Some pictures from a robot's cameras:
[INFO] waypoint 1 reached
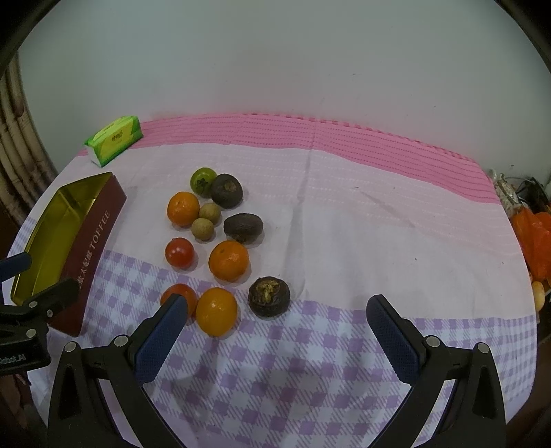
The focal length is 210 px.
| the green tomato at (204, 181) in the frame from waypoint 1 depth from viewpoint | 24.7 centimetres |
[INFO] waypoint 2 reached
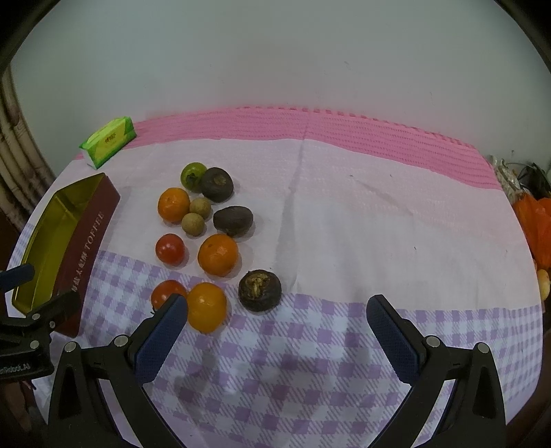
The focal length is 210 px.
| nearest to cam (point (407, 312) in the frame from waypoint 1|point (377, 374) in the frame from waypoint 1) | Point (377, 374) in the frame from waypoint 1 |
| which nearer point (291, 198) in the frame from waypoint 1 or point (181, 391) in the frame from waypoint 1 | Point (181, 391) in the frame from waypoint 1 |
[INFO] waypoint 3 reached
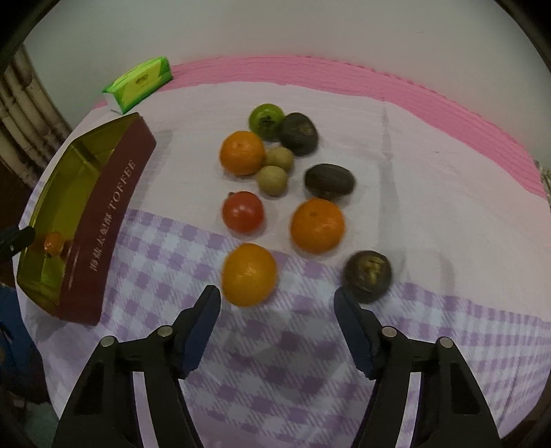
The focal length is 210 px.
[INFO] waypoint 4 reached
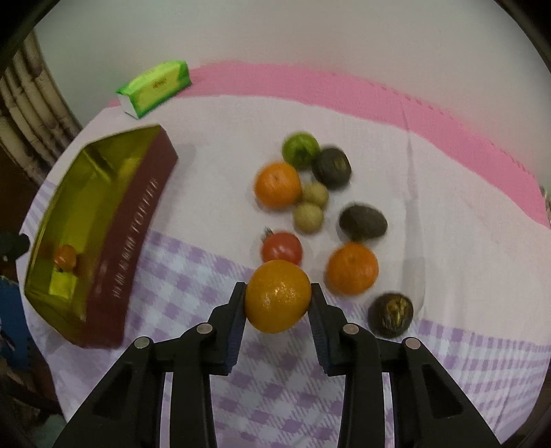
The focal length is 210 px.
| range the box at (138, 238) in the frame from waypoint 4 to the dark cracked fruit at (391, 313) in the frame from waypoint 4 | 22.4 centimetres |
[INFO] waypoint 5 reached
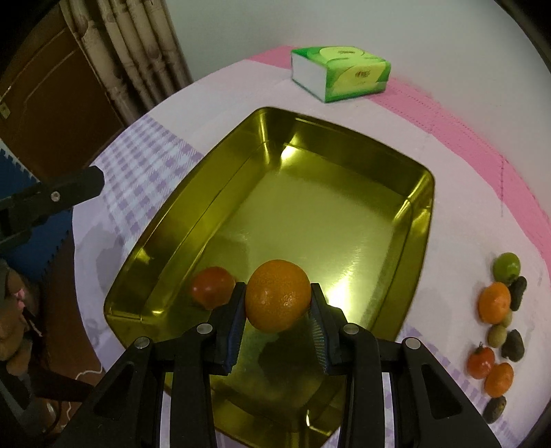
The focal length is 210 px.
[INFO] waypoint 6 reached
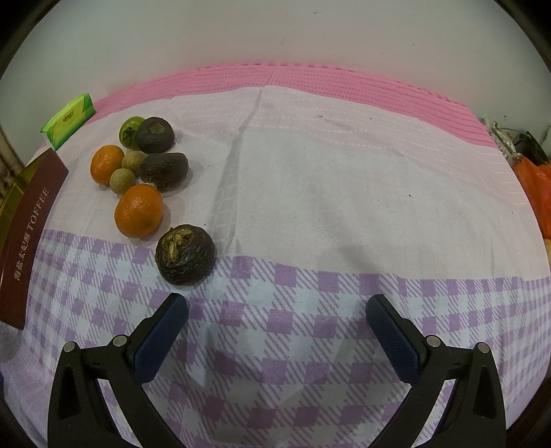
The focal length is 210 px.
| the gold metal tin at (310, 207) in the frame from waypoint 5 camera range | 18.5 centimetres |
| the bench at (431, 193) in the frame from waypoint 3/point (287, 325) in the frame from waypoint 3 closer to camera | Point (287, 325) in the frame from waypoint 3 |
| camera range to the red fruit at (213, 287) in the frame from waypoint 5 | 13.8 centimetres |
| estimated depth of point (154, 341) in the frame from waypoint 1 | 6.8 centimetres |
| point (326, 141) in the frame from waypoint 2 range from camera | 32.8 centimetres |
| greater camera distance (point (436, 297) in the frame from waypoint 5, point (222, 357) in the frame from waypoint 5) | Point (436, 297) in the frame from waypoint 5 |
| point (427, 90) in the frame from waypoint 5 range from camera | 26.2 centimetres |
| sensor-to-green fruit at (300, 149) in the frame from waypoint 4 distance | 18.6 centimetres |
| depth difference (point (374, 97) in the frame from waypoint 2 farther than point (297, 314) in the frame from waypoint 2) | 18.1 centimetres |
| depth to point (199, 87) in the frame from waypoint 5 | 31.1 centimetres |
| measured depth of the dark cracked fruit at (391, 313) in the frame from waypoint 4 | 12.9 centimetres |
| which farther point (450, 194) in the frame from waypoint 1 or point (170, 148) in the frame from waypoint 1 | Point (170, 148) in the frame from waypoint 1 |
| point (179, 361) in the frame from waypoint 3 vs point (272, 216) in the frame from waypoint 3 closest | Point (179, 361) in the frame from waypoint 3 |
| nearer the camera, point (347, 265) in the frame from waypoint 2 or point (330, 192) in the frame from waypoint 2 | Point (347, 265) in the frame from waypoint 2 |
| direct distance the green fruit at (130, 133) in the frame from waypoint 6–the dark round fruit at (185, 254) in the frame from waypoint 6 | 16.5 centimetres |
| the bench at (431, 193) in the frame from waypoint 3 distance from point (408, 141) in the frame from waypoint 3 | 7.7 centimetres |
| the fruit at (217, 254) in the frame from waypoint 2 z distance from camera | 17.6 centimetres |
